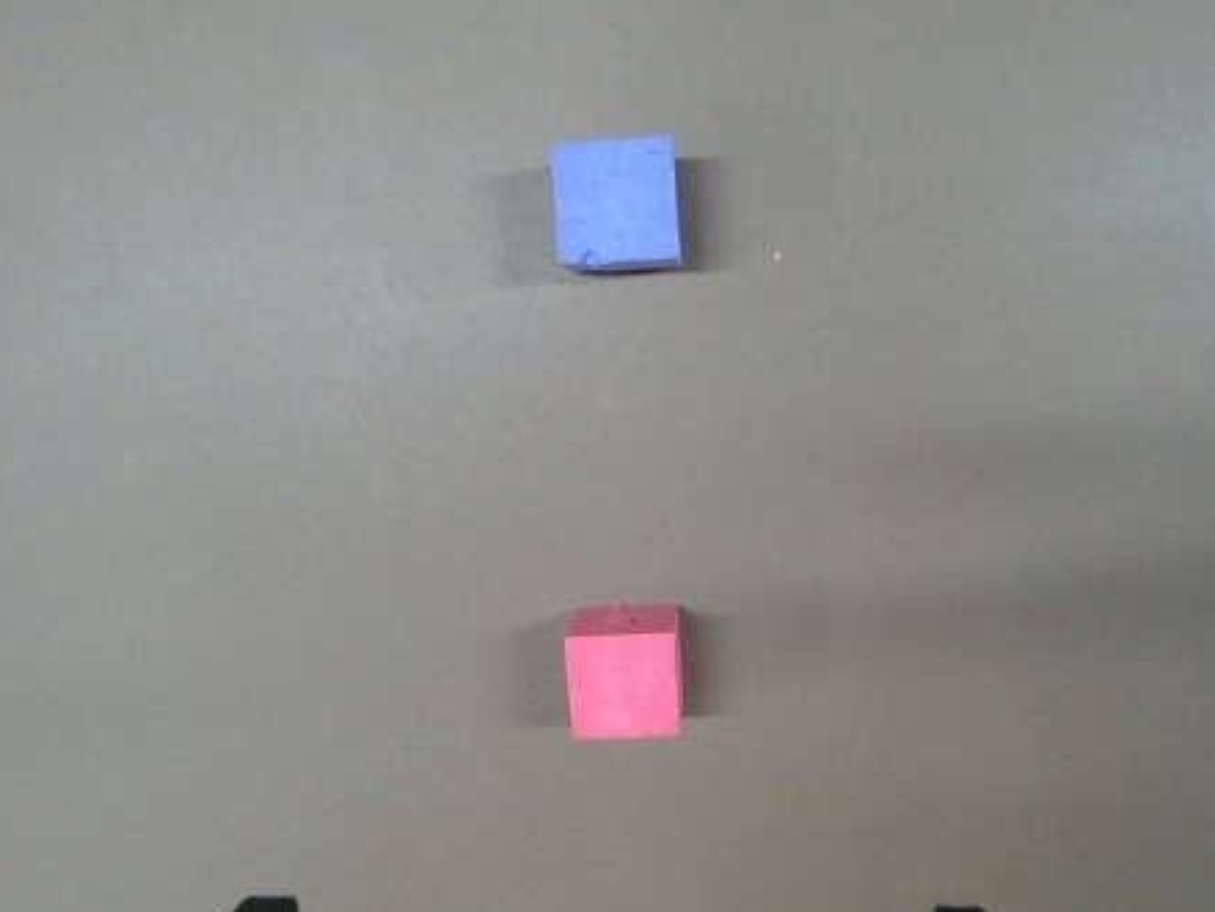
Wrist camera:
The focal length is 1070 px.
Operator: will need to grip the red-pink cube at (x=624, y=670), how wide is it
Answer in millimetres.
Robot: approx. 64 millimetres
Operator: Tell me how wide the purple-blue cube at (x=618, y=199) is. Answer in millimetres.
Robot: approx. 65 millimetres
